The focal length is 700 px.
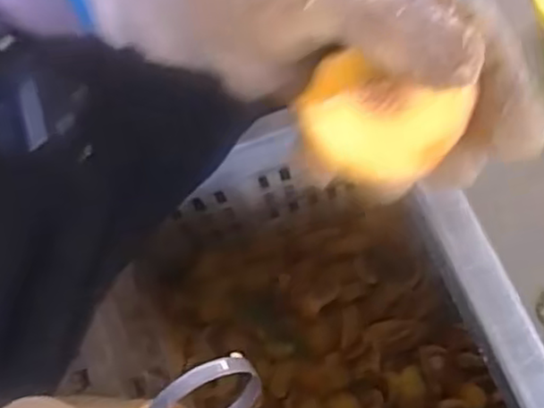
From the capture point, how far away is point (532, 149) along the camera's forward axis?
0.229 m

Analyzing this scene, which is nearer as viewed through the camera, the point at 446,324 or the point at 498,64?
the point at 498,64

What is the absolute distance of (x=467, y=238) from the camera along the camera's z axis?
0.284 meters

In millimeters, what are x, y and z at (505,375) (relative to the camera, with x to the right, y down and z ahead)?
(93, 69, 264)

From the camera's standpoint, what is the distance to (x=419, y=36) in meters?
0.202

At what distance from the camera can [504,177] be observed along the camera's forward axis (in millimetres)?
420

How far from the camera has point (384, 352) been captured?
624mm

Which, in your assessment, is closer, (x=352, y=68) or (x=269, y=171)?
(x=352, y=68)

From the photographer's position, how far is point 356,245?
652 mm

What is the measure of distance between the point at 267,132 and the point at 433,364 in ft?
0.941

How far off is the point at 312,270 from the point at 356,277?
1.64 inches

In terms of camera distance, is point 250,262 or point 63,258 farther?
point 250,262

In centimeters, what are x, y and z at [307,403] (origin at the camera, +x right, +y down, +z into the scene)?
(3.2, 17.3, 60.3)

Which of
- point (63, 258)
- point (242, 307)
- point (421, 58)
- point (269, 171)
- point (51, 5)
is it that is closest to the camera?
point (421, 58)

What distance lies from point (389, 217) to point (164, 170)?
0.294 meters

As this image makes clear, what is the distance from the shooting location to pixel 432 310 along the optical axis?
649mm

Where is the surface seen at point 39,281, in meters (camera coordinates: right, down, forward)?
(-0.115, 0.040, 0.378)

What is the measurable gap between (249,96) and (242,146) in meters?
0.233

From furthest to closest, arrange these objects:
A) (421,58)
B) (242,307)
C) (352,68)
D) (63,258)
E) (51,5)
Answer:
(242,307) > (63,258) > (51,5) > (352,68) > (421,58)

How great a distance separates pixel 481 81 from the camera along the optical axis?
223 mm

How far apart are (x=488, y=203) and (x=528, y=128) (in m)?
0.206

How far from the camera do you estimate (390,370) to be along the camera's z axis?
62.2cm
